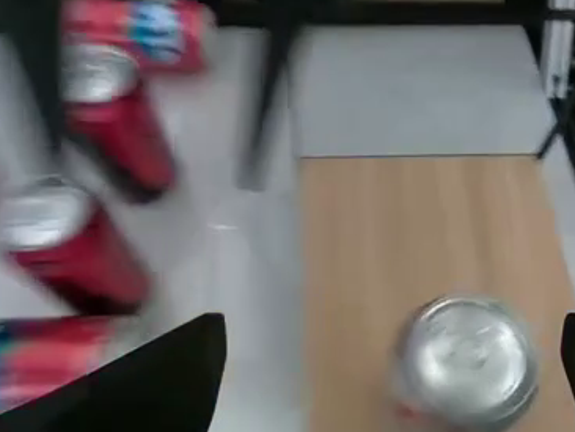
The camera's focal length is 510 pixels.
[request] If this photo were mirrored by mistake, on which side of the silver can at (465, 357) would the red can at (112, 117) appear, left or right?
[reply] right
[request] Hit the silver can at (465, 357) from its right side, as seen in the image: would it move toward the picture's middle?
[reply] yes
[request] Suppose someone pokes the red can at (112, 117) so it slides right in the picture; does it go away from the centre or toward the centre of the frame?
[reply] toward the centre
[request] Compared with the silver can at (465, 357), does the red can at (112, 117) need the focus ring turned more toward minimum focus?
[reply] no
